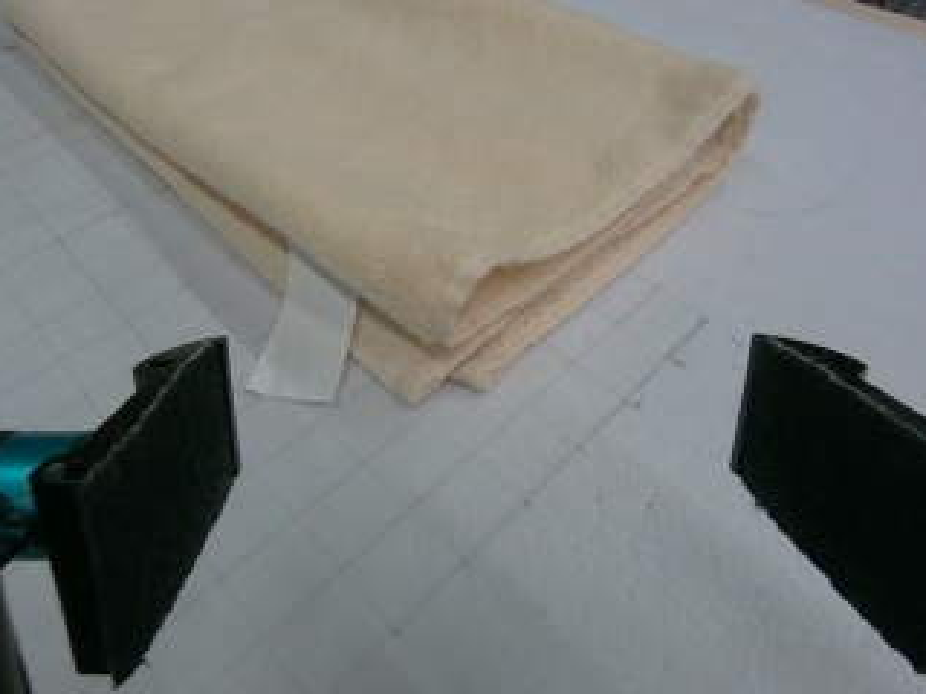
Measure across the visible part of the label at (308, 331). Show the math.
Real span ≈ 2.6 cm
Endpoints: (276, 321), (348, 345)
Apparent span = sqrt((348 - 276)^2 + (345 - 321)^2) = 76 px
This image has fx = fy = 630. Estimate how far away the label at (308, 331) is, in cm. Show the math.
Depth = focal length * real span / apparent span = 630 * 2.6 / 76 = 21.6 cm
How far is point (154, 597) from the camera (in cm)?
7.5
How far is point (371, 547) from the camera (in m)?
0.161
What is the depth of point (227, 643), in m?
0.147
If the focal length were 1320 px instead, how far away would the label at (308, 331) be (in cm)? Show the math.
Depth = focal length * real span / apparent span = 1320 * 2.6 / 76 = 45.2 cm
